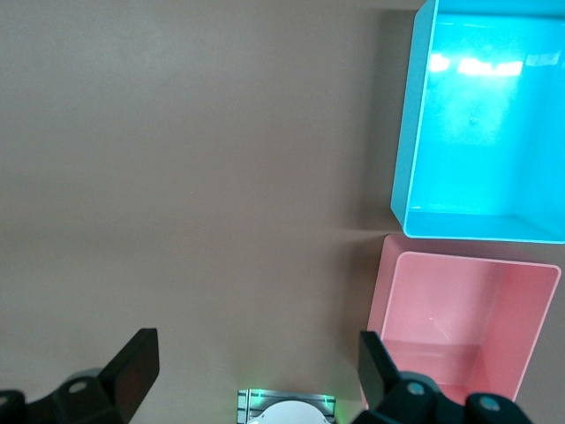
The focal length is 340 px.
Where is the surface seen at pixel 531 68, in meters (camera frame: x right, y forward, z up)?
(0.357, 0.488, 0.209)

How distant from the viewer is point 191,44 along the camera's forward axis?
47.7cm

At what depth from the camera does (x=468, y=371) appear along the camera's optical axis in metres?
0.627

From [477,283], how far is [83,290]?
67.6cm

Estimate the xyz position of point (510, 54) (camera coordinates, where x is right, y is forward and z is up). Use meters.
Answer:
(0.323, 0.483, 0.227)

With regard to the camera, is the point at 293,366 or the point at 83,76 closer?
the point at 83,76

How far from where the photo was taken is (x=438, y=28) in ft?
1.563

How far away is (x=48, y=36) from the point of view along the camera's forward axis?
18.71 inches

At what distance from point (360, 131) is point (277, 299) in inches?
12.14

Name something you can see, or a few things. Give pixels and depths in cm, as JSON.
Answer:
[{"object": "blue bin", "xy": [404, 132], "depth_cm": 48.6}, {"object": "pink bin", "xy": [379, 300], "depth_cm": 54.5}]

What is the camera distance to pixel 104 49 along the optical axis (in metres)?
0.479

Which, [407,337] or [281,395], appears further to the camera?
[281,395]

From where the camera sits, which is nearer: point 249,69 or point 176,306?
point 249,69

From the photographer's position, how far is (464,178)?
1.752 ft

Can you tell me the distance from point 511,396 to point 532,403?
0.571 ft

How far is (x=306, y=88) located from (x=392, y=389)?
0.451m

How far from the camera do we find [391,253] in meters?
0.512

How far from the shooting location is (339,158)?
1.712ft
